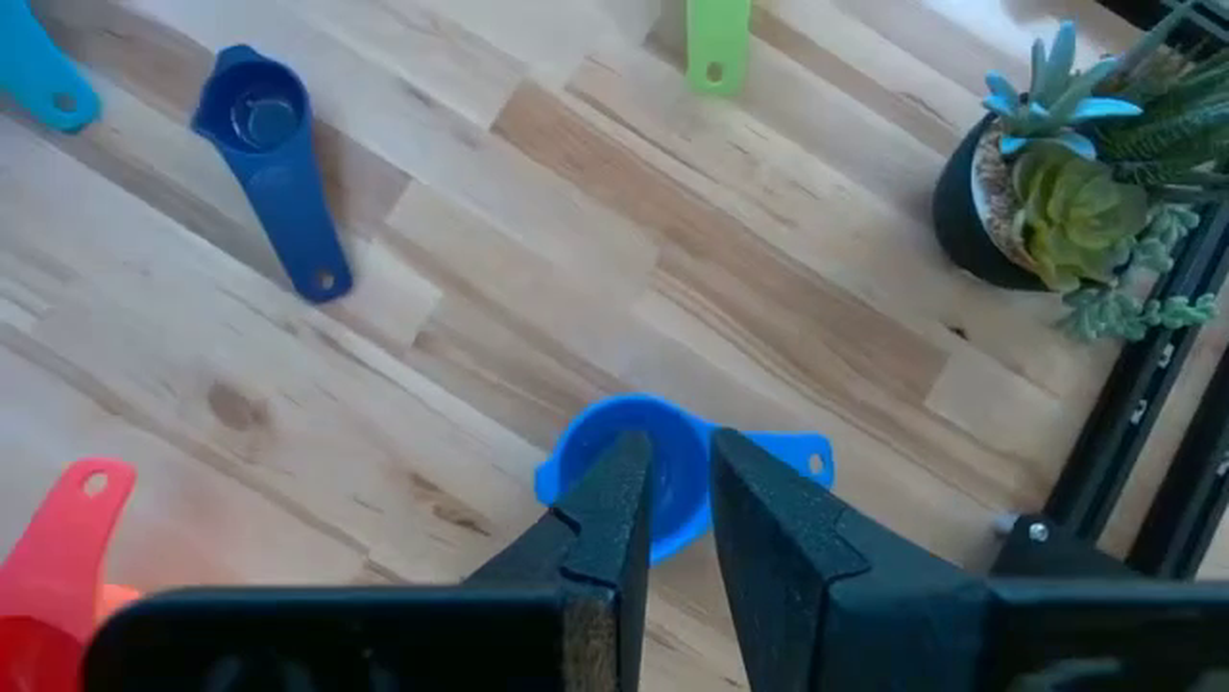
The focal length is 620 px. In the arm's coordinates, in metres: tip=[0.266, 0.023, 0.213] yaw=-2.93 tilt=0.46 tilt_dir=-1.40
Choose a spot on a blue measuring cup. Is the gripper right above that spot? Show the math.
Blue measuring cup: pixel (676, 469)
Spot straight below the gripper: (635, 423)
Offset right in the picture ~ 0.018 m
Offset up in the picture ~ -0.021 m
Picture right, in the arm's axes = (cos(yaw), sin(yaw)) = (cos(-2.93), sin(-2.93)) = (-0.978, -0.210)
Picture up, in the arm's axes = (-sin(yaw), cos(yaw)) = (0.210, -0.978)
Move = offset right * picture right + offset up * picture up = 0.018 * (-0.978, -0.210) + (-0.021) * (0.210, -0.978) = (-0.022, 0.017) m
Target = tip + move = (0.266, 0.023) + (-0.022, 0.017) = (0.244, 0.040) m
Distance to move = sqrt((-0.022)**2 + 0.017**2) = 0.028 m
Lined up (within 0.02 m)? 0.028 >= 0.02, so no
